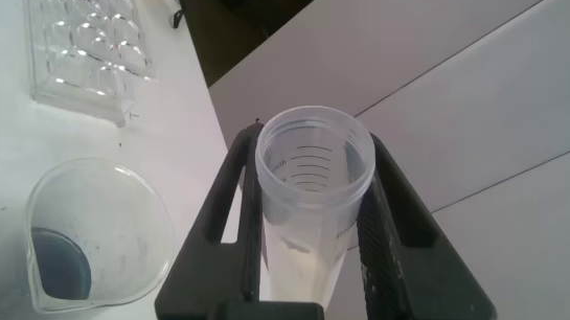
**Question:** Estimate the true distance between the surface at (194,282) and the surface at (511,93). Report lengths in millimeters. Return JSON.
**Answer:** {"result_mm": 1114}

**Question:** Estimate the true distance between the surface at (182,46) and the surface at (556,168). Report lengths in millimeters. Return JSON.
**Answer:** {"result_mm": 922}

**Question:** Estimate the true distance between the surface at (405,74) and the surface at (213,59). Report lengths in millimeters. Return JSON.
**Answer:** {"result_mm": 1632}

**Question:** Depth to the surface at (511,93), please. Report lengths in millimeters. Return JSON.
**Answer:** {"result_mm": 949}

